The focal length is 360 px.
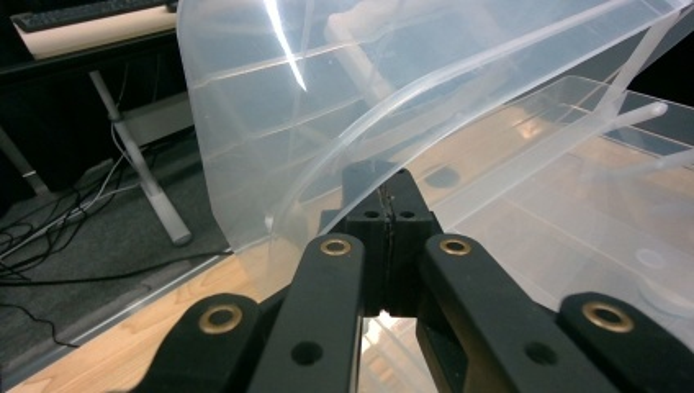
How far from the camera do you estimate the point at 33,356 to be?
1040 mm

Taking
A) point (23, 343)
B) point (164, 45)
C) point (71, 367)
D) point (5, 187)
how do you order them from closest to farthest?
point (71, 367) < point (164, 45) < point (23, 343) < point (5, 187)

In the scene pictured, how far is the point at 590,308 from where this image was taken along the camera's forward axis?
60mm

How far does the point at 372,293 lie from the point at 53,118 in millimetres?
1977

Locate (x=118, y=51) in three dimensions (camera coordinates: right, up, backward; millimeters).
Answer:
(-513, 326, -791)

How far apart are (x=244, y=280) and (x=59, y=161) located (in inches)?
69.58

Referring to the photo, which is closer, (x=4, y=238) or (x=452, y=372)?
(x=452, y=372)

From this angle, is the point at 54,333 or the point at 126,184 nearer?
the point at 54,333

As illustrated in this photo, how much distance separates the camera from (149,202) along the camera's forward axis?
5.115 ft

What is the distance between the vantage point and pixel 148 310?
1.167 feet

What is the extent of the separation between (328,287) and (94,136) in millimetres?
2028

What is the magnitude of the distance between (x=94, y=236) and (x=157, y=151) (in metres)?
0.62

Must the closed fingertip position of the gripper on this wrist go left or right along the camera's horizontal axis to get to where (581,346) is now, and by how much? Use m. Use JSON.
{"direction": "right", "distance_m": 0.027}

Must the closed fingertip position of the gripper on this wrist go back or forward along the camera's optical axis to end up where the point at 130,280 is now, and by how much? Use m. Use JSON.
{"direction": "forward", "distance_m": 1.123}

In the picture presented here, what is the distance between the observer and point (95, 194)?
1.62m

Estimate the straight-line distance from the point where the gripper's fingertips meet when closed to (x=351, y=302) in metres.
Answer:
0.05

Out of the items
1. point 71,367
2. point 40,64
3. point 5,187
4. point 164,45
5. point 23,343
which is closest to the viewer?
point 71,367

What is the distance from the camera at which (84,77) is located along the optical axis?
1453 mm

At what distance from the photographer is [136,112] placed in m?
1.40

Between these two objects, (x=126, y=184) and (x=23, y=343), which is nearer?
(x=23, y=343)

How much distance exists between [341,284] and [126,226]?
1.65 m

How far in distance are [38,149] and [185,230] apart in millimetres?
824

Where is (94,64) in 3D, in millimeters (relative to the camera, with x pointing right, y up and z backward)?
(-553, 289, -770)

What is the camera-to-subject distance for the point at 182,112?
150.8cm

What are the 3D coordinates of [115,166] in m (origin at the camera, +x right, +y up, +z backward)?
(-1.088, 0.144, -1.655)

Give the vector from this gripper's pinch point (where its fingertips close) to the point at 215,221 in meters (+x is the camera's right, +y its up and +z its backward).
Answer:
(-0.545, -0.099, -1.326)

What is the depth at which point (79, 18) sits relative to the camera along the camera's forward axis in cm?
101.4
